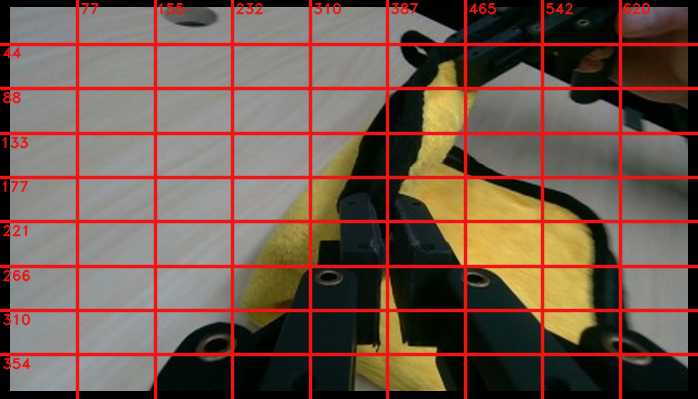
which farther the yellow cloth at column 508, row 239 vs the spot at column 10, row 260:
the yellow cloth at column 508, row 239
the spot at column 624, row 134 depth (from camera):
36.5 cm
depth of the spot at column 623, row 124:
37.9 cm
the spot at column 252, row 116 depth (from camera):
26.3 cm
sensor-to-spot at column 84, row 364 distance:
14.2 cm
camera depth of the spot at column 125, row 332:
15.2 cm
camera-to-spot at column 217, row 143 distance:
23.7 cm
